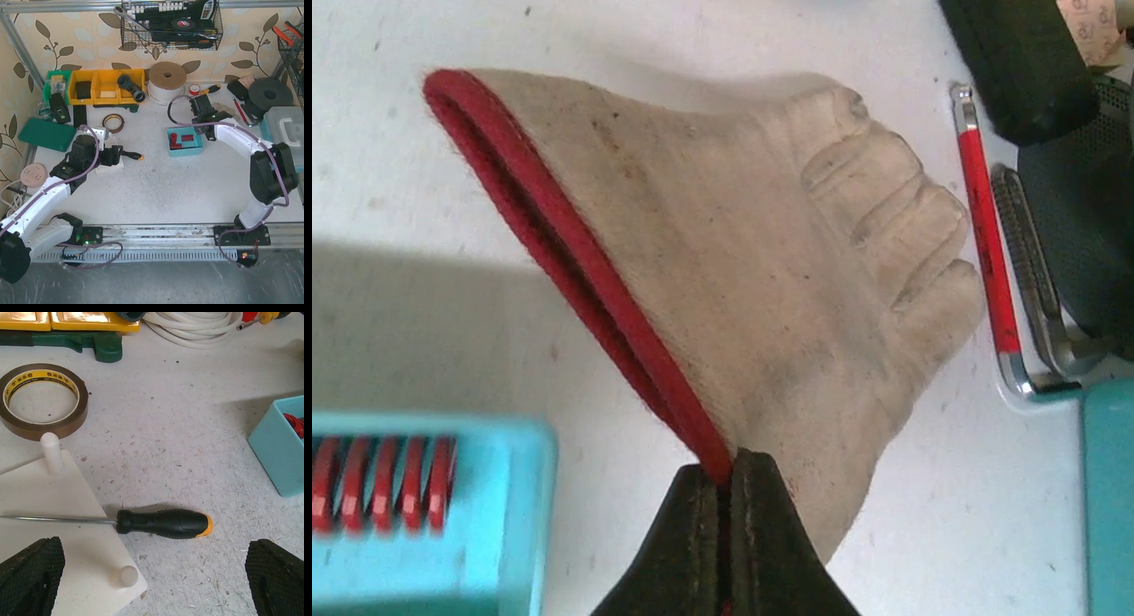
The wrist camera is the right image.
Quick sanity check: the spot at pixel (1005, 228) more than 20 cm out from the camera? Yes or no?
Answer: yes
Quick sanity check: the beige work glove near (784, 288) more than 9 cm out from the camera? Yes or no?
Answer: yes
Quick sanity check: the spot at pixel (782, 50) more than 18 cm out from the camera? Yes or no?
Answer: yes
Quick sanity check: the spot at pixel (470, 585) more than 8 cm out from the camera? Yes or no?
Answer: yes
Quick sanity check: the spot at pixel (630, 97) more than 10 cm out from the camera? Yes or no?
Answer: yes
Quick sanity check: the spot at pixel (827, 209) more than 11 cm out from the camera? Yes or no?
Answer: yes
